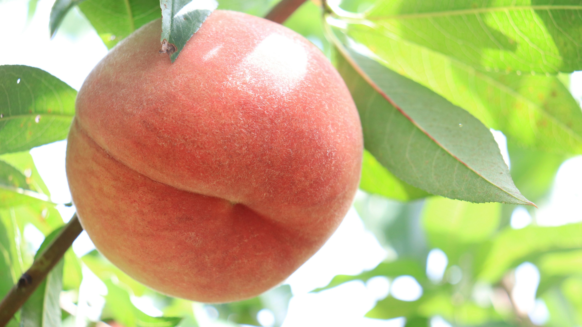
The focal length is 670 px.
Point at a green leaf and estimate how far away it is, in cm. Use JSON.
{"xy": [426, 136], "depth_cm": 20.1}
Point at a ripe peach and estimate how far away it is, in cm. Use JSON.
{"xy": [213, 157], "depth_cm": 15.5}
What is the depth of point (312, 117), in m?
0.16
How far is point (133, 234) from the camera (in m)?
0.17
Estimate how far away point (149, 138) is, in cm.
15.5
